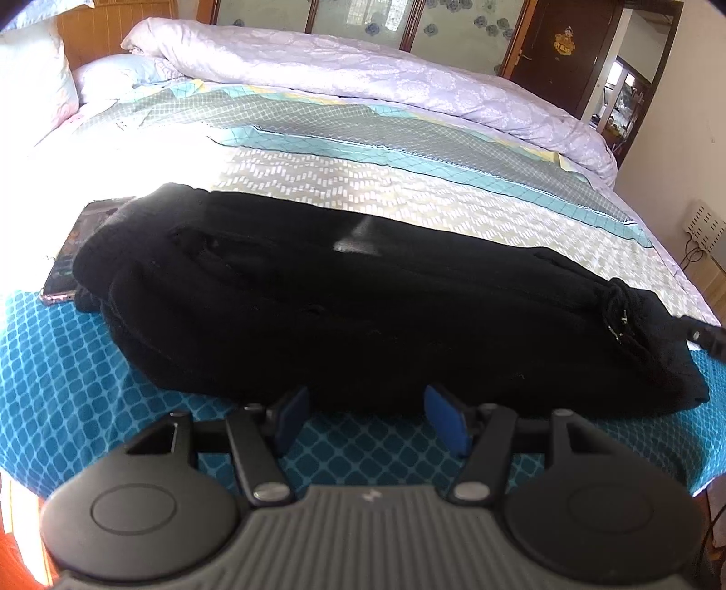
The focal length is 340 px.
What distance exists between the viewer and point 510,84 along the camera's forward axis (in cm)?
121.8

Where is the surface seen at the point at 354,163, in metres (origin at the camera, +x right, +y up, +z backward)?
(-0.026, 0.220, -0.462)

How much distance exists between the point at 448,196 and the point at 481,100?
739 mm

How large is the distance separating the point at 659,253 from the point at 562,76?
222.4cm

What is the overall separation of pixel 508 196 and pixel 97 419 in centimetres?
61.6

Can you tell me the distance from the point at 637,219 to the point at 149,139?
1207mm

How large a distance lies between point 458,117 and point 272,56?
2.100 ft

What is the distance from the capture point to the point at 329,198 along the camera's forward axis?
0.374m

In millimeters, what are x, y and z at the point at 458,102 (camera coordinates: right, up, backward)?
(275, 671, -902)

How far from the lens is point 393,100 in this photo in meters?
0.888

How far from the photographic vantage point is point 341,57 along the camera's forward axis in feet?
2.870

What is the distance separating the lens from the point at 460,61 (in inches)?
66.64

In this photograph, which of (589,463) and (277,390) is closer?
(589,463)

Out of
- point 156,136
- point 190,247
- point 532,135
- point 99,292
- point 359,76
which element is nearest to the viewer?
point 99,292

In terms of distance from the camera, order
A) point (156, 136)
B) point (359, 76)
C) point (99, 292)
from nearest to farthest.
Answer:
point (99, 292) → point (156, 136) → point (359, 76)

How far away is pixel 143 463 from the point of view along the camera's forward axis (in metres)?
0.061

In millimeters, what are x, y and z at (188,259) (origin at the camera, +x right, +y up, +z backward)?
(-106, 31, -173)

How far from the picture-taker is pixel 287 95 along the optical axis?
0.689 m

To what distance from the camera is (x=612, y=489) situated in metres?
0.051

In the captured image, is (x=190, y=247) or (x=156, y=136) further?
(x=156, y=136)

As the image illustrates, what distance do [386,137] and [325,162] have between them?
21.0cm

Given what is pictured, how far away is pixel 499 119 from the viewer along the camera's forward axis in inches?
36.33

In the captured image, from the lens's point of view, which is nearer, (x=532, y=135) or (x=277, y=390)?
(x=277, y=390)
